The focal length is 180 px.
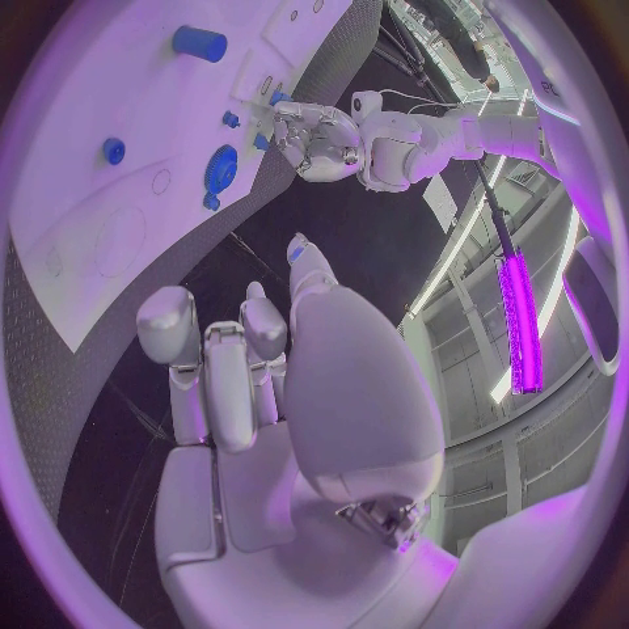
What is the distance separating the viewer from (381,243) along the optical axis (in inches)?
41.12

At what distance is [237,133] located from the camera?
0.189 metres

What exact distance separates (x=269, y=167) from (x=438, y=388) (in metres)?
2.930

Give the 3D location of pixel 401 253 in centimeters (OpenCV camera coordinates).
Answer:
(62.2, -32.6, 106.5)

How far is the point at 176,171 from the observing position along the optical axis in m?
0.133

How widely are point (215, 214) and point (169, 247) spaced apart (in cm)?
11.5

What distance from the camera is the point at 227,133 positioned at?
17.0cm

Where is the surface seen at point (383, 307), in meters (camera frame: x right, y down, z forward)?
(0.523, -0.039, 1.176)

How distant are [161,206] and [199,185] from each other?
65 millimetres

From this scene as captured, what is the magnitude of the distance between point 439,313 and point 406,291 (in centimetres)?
217.6

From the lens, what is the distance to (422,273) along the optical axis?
110.5 cm

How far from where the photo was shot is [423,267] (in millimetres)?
1092

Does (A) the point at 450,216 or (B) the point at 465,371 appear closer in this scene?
(A) the point at 450,216

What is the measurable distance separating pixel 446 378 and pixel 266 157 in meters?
3.189

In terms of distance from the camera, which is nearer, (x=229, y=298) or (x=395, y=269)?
(x=229, y=298)

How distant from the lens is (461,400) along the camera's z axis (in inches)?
75.86

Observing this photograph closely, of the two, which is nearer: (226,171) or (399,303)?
(226,171)

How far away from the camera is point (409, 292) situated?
1153mm

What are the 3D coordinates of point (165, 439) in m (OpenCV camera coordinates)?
(-0.543, 0.382, 0.474)

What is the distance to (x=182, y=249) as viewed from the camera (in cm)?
23.7

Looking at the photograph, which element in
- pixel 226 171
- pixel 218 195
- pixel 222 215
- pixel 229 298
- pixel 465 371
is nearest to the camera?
pixel 226 171

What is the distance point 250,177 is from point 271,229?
679 millimetres

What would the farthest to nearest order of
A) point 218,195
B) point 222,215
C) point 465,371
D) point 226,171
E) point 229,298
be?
1. point 465,371
2. point 229,298
3. point 222,215
4. point 218,195
5. point 226,171
